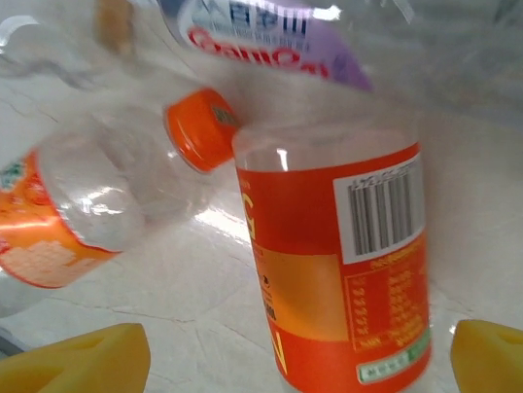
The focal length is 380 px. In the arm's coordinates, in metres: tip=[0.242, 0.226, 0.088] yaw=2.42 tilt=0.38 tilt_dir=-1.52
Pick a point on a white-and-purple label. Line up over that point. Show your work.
White-and-purple label: at (268, 30)
Spot straight below the gripper: (314, 310)
Gap right in the picture ≈ -0.014 m
Gap up in the picture ≈ 0.078 m
Picture right, in the arm's axes = (cos(yaw), sin(yaw)) = (cos(2.42), sin(2.42)) = (-0.751, 0.661)
Picture up, in the arm's axes = (-sin(yaw), cos(yaw)) = (-0.661, -0.751)
Move = gap right × picture right + gap up × picture up = -0.014 × (-0.751, 0.661) + 0.078 × (-0.661, -0.751) = (-0.041, -0.068) m
New position = tip + move = (0.242, 0.226) + (-0.041, -0.068) = (0.201, 0.158) m
Distance to move = √((-0.041)² + (-0.068)²) = 0.079 m
Lined up to begin with (within 0.02 m)? 0.079 ≥ 0.02, so no
